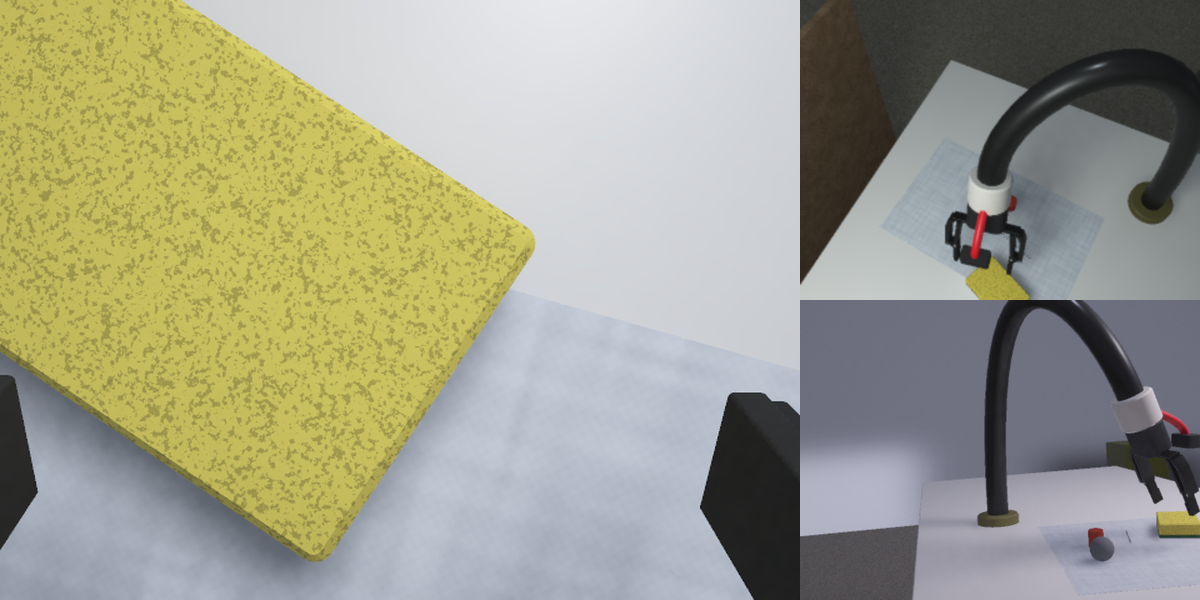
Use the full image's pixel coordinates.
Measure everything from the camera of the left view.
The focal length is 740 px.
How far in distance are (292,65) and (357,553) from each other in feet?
0.34

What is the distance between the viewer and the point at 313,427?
0.13 meters

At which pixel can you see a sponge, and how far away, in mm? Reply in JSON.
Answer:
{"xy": [188, 248], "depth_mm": 128}

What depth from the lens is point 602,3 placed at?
152 mm

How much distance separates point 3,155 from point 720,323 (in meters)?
0.14

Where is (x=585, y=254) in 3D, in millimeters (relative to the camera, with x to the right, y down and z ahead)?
(38, -9, 153)

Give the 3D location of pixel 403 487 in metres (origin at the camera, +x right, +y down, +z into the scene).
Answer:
(0.001, 0.039, 0.154)

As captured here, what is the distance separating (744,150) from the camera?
0.498ft

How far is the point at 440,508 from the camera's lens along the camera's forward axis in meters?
0.15

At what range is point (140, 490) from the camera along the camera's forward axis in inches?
6.09

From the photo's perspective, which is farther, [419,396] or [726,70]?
[726,70]

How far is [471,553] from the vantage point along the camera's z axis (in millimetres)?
154

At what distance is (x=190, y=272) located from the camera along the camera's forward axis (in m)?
0.13

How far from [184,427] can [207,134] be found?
0.05m

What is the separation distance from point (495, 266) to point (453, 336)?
0.01 meters

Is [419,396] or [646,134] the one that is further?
[646,134]

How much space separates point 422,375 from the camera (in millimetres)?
127
